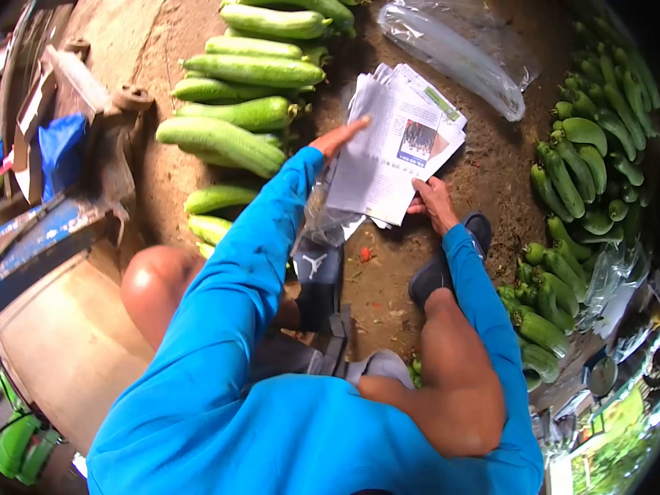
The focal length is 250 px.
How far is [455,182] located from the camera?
51.0cm

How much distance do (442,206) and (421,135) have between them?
16.6 cm

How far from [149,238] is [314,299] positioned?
600 millimetres

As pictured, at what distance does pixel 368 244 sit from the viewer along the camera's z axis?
59.7 centimetres

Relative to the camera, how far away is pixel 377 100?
0.438 meters

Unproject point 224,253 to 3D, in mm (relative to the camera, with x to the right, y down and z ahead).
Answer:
(-118, 6, 269)

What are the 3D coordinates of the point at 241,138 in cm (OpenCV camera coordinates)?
(-14.7, -18.7, 38.5)

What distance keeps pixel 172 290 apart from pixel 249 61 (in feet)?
1.278

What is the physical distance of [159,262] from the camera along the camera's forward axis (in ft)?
0.818

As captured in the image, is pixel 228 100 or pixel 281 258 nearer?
pixel 281 258

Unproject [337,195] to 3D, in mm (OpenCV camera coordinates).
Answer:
(15, -101, 487)

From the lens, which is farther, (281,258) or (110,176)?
(110,176)

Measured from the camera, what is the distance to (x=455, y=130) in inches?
17.80

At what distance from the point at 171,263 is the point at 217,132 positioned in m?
0.246

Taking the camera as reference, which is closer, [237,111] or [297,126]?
[237,111]

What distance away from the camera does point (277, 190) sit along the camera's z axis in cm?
34.4

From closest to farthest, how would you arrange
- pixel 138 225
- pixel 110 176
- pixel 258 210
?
pixel 258 210 < pixel 110 176 < pixel 138 225

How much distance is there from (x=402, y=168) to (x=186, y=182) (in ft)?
1.766

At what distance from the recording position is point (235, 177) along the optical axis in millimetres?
619

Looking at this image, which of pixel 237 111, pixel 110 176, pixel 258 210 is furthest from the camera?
pixel 110 176

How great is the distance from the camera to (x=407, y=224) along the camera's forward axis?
0.570 m

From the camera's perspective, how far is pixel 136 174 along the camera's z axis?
605 mm

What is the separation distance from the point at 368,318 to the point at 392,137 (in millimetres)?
476
